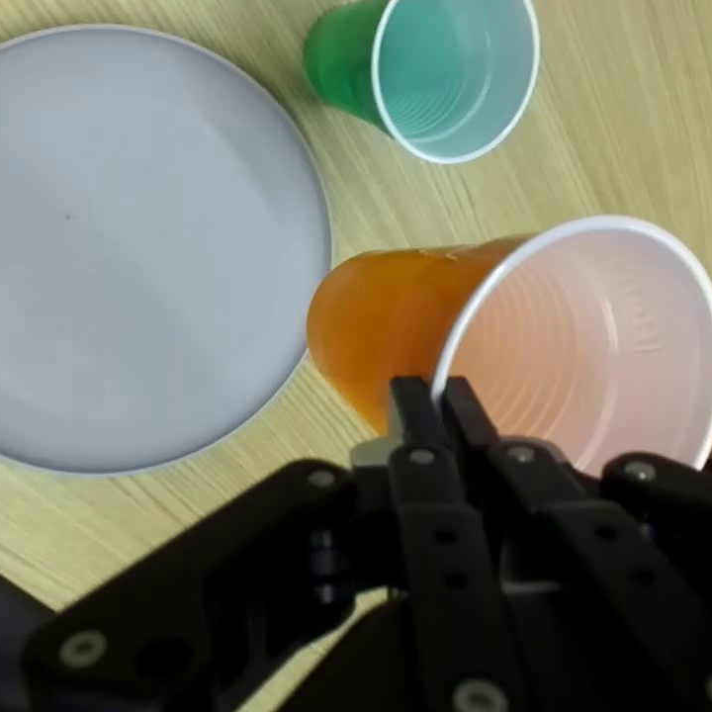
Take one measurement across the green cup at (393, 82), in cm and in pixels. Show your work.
True span ≈ 12.4 cm
Edge pixels: (310, 82), (534, 82)
Span in pixels = 534 - 310 = 224 px
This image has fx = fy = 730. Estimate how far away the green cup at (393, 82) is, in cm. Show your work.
Depth = focal length · true span / span in pixels = 730 · 12.4 / 224 = 40.4 cm
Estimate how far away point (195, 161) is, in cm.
41.9
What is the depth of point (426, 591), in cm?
8.7
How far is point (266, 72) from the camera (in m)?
0.417
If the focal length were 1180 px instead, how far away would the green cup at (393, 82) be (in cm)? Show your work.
Depth = focal length · true span / span in pixels = 1180 · 12.4 / 224 = 65.3 cm
